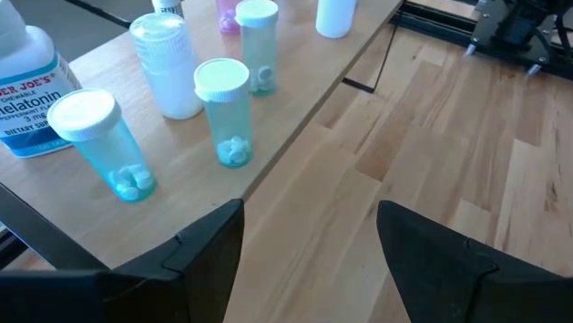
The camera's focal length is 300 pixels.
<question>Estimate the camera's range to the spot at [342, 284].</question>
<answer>About 0.285 meters</answer>
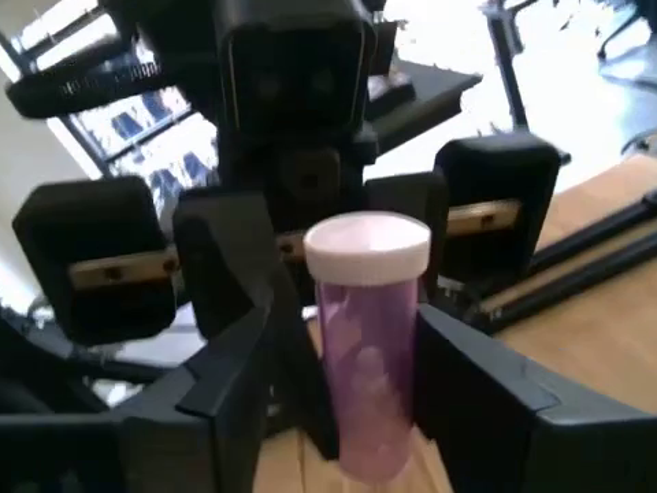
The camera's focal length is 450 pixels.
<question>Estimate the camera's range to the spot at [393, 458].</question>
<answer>About 0.105 meters</answer>
